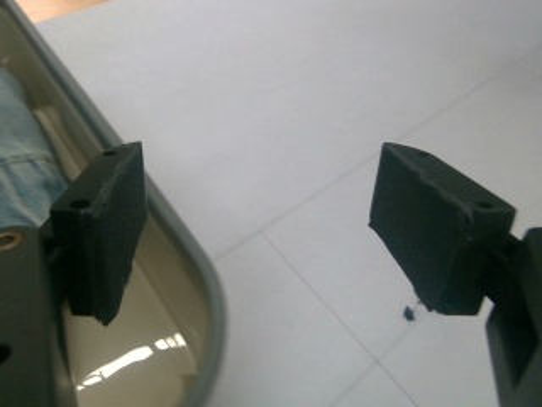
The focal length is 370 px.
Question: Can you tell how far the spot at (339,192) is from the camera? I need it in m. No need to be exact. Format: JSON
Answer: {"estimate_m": 0.25}

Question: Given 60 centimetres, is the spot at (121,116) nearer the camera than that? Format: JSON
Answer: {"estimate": true}

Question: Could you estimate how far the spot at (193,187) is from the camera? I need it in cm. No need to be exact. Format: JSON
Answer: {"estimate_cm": 24}

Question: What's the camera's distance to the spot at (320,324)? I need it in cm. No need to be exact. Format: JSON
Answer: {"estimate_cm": 19}

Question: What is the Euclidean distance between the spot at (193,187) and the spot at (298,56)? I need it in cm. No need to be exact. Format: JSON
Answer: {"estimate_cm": 17}

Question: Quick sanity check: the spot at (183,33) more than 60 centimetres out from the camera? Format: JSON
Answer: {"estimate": false}

